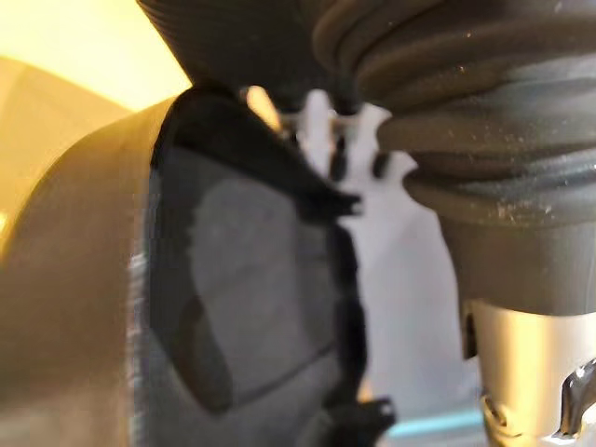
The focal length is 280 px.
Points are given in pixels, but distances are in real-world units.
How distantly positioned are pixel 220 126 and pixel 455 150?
0.071 m

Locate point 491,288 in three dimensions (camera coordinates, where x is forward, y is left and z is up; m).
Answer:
(0.053, -0.035, -0.010)

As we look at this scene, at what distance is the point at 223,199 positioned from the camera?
0.133 meters

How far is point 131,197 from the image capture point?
4.9 centimetres

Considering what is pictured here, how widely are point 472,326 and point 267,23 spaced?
0.263 feet

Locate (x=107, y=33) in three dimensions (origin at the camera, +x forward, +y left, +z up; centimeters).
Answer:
(16.2, 11.5, 11.5)

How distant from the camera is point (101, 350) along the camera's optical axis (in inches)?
1.63

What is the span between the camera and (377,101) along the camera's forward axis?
6.3 centimetres

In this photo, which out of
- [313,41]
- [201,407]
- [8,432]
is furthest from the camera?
[201,407]

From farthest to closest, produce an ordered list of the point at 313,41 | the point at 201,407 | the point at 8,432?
the point at 201,407 > the point at 313,41 > the point at 8,432

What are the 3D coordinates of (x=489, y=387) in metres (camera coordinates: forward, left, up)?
(0.063, -0.040, -0.034)

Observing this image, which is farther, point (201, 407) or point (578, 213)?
point (201, 407)

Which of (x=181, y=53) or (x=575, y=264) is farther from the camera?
(x=181, y=53)

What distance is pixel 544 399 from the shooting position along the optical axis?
0.173 feet

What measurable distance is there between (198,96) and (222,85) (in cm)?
1.1

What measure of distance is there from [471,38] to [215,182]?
0.354ft

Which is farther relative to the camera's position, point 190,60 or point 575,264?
point 190,60

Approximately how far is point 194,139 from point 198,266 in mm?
57

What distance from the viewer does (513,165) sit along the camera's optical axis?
0.147 feet

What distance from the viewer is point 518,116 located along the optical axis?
42 millimetres

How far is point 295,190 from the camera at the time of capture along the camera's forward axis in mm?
137

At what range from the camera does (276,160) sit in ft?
0.405
